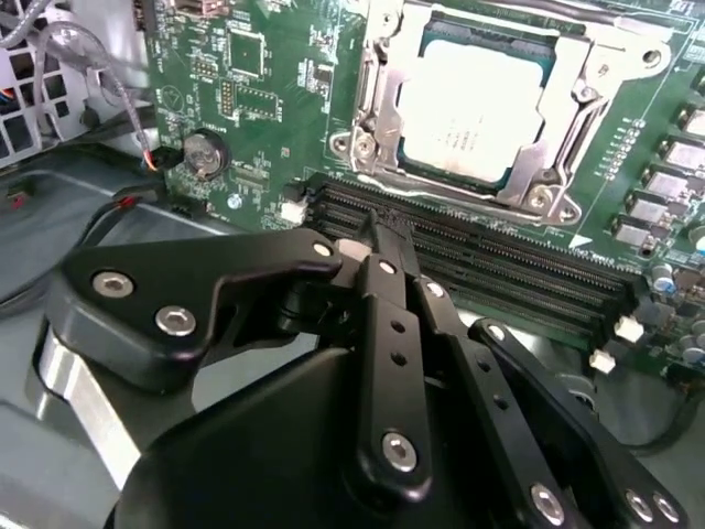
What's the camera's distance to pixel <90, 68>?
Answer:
about 22.2 centimeters
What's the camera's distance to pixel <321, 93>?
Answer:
about 17.4 centimeters
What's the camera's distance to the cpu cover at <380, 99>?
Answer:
about 16.0 centimeters
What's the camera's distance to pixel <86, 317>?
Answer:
about 6.8 centimeters
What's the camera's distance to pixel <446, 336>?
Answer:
about 10.5 centimeters
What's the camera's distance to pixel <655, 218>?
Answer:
about 14.8 centimeters
